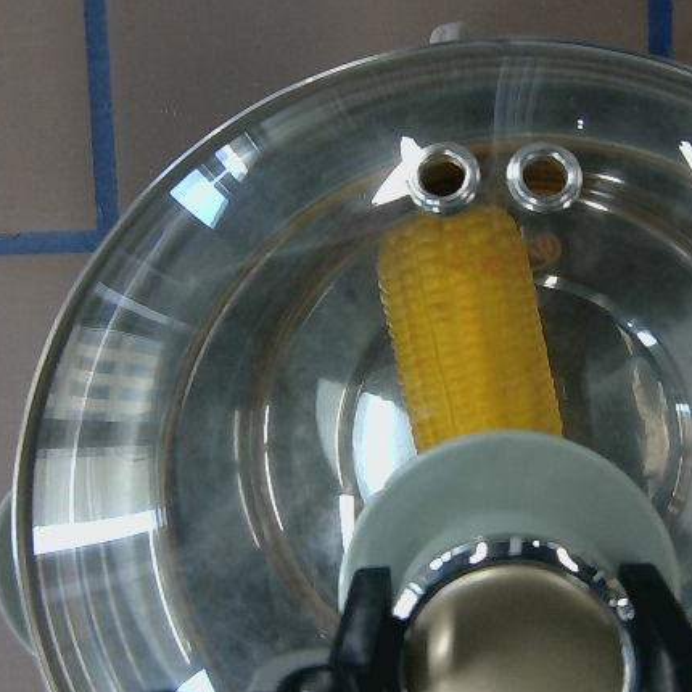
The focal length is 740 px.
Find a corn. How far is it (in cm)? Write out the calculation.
Location: (456, 282)
Opposite edges: (394, 344), (537, 315)
Size in the image = sqrt((537 - 394)**2 + (344 - 315)**2) = 146 px
Actual size ~ 4.7 cm
Depth = focal length * actual size / size in the image = 740 * 4.7 / 146 = 23.8 cm
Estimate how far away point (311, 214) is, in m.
0.20
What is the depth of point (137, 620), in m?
0.20
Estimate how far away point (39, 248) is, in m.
0.33
